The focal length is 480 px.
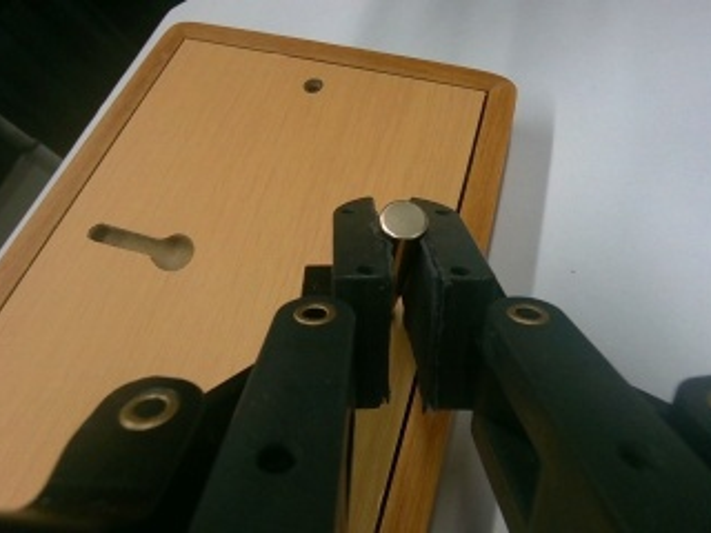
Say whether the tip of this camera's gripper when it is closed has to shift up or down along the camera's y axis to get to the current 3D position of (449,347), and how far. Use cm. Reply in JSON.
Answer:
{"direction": "down", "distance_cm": 1.8}

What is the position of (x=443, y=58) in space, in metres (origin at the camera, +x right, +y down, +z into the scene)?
(0.039, -0.091, 0.211)

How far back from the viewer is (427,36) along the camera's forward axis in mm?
227

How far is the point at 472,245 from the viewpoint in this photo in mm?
90

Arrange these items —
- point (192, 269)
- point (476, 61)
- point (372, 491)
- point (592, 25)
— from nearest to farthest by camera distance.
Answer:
point (372, 491) < point (192, 269) < point (592, 25) < point (476, 61)

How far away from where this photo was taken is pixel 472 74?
0.534 ft

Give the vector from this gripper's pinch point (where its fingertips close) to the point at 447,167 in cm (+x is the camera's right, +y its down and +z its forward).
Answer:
(2.2, -2.5, 3.6)

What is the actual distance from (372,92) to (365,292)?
0.100 m

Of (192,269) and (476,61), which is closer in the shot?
(192,269)

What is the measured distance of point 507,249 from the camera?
142 millimetres

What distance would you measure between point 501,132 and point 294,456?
13.0cm

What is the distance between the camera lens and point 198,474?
0.056 meters

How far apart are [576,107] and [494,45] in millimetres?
58

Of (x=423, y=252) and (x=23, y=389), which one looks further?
(x=23, y=389)

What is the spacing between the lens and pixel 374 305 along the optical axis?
81 mm

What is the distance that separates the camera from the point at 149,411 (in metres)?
0.061

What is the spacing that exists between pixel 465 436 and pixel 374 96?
108mm

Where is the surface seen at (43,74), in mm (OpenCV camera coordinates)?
(-900, -554, 1388)

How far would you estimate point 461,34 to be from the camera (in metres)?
0.215

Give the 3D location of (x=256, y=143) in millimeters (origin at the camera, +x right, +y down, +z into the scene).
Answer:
(-31, -39, 152)

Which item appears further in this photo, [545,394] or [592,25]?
[592,25]

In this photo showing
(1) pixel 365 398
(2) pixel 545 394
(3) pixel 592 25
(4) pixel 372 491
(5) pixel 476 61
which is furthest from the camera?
(5) pixel 476 61

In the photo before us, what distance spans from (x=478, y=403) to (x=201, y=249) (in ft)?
0.275

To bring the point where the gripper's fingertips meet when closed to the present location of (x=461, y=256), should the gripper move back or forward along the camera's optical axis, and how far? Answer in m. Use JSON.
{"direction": "back", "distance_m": 0.021}

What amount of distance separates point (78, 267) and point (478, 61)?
0.547ft

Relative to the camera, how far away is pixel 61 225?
148 millimetres

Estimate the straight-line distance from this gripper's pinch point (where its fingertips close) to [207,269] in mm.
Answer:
48
